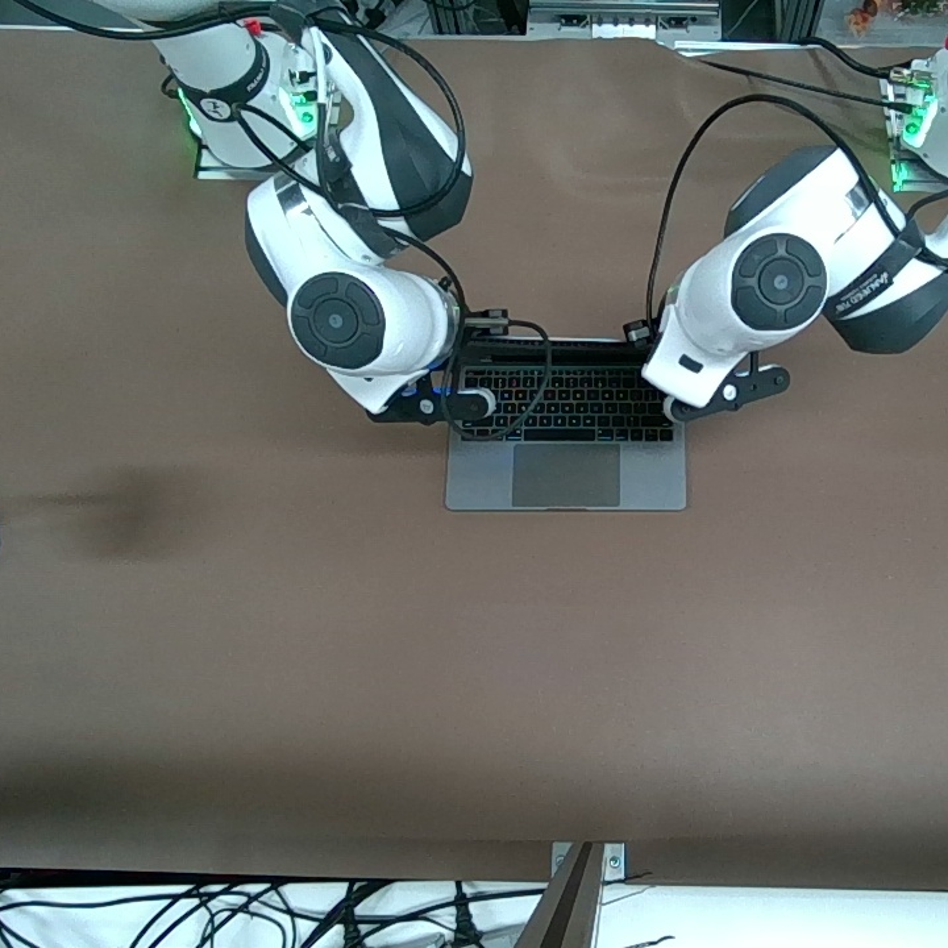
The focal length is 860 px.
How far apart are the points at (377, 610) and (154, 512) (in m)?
0.319
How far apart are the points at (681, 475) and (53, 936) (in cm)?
88.4
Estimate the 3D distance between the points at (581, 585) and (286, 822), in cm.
43.0
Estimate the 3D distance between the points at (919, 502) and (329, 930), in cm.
85.0
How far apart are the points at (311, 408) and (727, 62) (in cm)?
80.6
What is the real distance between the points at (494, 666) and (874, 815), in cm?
47.0
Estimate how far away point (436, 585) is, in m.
1.060
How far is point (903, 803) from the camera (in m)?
0.980
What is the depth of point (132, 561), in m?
1.070
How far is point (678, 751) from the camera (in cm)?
99.9
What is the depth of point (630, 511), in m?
1.088
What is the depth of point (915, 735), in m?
1.001
